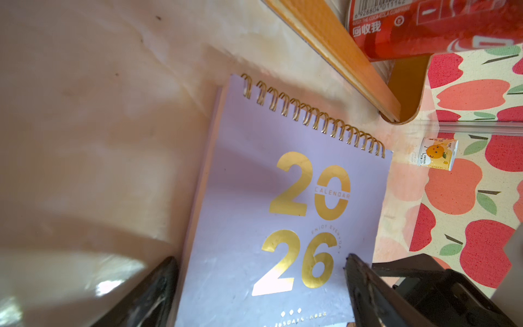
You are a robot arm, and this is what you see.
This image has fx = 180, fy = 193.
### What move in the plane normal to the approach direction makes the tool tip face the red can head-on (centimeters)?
Translate 10 centimeters to the right and 11 centimeters up.

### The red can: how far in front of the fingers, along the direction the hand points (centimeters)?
9 centimeters in the pointing direction.

